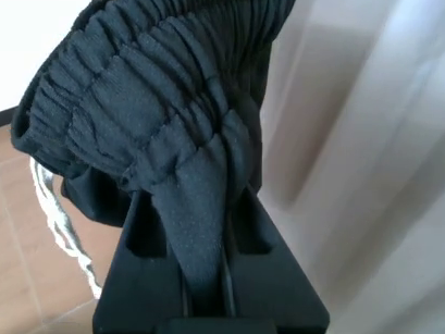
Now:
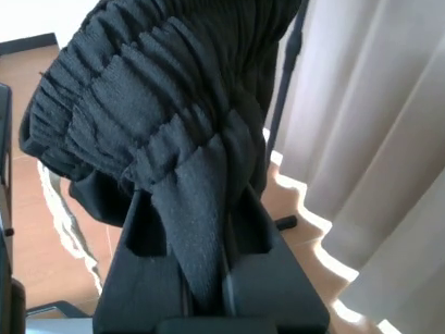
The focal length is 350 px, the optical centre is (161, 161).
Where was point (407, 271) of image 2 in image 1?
[306, 244]
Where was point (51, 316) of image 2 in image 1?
out of view
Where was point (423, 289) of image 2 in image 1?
[320, 257]
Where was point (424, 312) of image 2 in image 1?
[324, 276]
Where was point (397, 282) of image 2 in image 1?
[299, 255]
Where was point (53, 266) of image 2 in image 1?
out of view
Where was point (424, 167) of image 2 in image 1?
[305, 152]
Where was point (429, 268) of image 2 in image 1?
[321, 238]
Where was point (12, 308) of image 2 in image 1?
out of view
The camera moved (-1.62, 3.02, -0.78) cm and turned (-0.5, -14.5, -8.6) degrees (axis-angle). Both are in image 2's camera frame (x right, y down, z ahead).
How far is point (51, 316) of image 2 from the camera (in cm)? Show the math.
Same point in image 1: out of view, so can't triangulate
Estimated depth ≈ 98.5 cm
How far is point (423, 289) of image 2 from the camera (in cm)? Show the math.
Same point in image 1: (320, 257)
Lens distortion: too large to triangulate
Estimated depth ≈ 95.8 cm
